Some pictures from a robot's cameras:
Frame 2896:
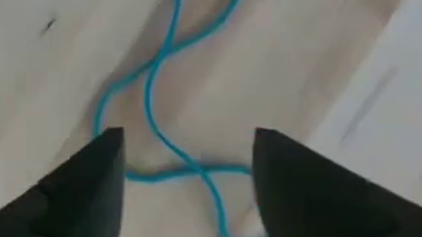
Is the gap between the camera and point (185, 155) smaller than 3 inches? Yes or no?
no
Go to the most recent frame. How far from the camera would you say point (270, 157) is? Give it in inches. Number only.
3.8
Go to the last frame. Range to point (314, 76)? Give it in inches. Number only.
6.5
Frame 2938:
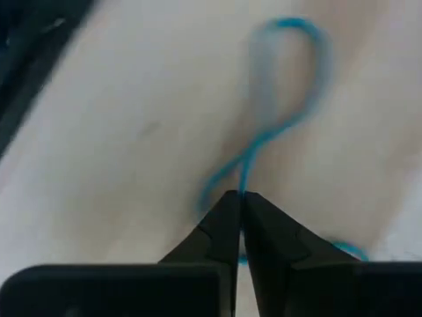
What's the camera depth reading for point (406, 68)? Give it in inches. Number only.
4.0
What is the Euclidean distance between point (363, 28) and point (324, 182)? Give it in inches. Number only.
2.3
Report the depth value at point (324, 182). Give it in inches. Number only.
4.1
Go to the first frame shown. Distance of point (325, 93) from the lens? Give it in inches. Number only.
6.6
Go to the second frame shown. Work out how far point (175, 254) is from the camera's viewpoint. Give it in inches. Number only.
2.5
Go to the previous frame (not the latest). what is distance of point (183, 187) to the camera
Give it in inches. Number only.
6.2
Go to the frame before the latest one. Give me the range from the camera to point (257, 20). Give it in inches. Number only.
6.2
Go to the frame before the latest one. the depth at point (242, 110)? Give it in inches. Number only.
6.3
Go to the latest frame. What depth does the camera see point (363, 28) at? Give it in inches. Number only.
4.0
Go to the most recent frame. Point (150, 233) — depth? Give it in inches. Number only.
4.0
